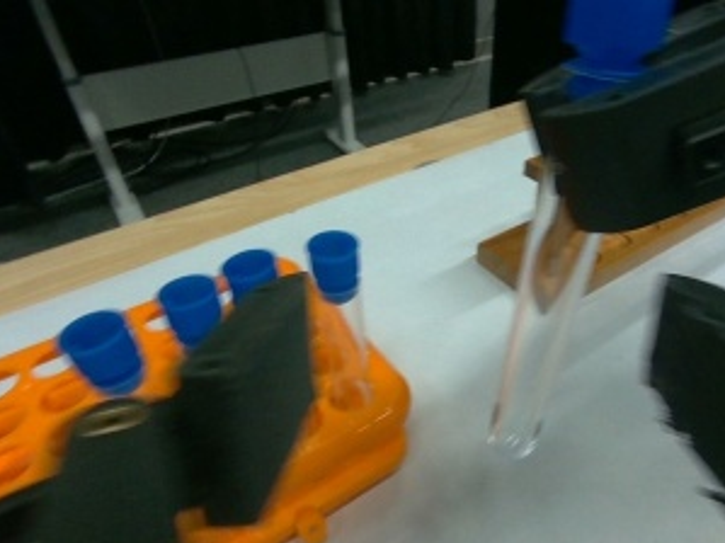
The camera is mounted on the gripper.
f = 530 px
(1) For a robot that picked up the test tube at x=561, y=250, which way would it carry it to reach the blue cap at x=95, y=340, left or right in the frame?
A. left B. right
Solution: A. left
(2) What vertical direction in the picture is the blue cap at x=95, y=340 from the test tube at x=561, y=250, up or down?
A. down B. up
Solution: A. down
